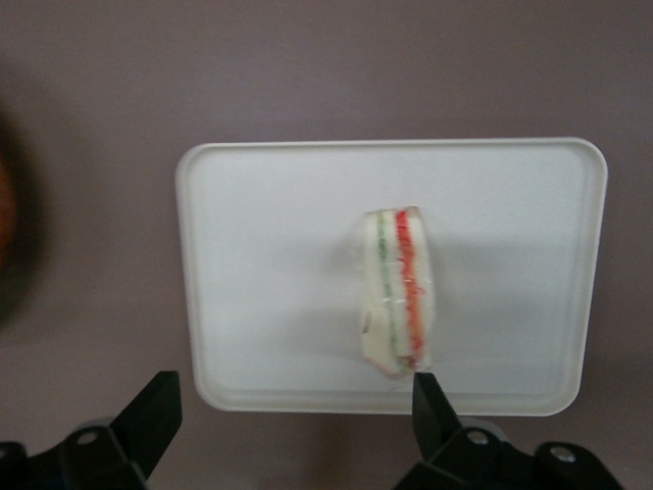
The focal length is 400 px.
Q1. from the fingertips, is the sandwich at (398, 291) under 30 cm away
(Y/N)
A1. Y

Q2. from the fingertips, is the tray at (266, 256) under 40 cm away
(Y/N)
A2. Y

